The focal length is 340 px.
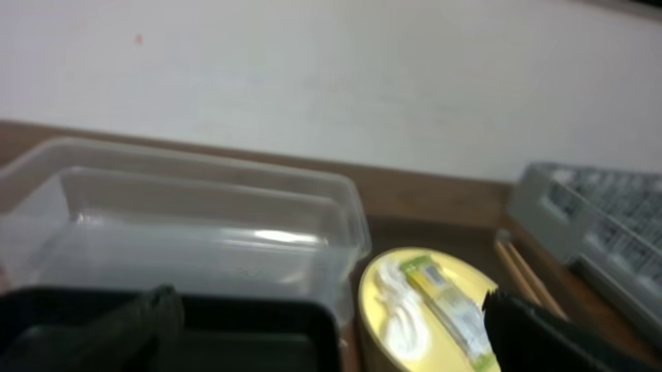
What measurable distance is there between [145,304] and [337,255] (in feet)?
0.699

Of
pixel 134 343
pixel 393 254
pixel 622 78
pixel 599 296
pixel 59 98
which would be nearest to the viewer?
pixel 134 343

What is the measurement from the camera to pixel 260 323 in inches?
11.96

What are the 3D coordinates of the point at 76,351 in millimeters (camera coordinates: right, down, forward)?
(-47, 30, 61)

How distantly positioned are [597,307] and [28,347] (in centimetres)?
61.1

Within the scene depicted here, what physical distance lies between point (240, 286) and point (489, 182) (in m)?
0.597

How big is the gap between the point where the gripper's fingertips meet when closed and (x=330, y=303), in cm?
25.8

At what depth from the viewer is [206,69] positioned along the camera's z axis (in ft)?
1.749

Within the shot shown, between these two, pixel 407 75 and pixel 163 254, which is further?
pixel 407 75

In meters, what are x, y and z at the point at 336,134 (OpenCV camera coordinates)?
(0.005, -0.096, 0.623)

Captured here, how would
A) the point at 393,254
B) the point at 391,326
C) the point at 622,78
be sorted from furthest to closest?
the point at 622,78, the point at 393,254, the point at 391,326

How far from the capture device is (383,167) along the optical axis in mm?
671

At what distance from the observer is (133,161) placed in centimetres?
35.4

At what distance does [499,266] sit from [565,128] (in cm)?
40.5

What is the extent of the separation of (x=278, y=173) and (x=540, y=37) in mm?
531

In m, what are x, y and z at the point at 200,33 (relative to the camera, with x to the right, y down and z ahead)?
(-0.203, -0.232, 0.506)

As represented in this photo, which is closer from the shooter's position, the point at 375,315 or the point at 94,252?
the point at 94,252

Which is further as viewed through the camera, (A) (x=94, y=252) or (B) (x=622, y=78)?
(B) (x=622, y=78)

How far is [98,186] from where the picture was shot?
36.1 cm

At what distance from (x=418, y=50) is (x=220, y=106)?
34.7 centimetres

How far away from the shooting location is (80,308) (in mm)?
269

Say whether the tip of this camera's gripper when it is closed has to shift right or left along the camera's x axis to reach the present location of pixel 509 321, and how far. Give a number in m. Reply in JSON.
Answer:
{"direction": "right", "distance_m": 0.046}

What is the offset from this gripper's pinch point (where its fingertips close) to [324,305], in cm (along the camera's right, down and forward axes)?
(-0.8, 7.4, 20.9)

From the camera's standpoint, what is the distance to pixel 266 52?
0.533 metres

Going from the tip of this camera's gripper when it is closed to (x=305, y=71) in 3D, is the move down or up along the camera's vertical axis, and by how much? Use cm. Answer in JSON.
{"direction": "up", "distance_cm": 22.5}

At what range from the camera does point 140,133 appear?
0.572m

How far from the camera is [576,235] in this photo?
49.3 centimetres
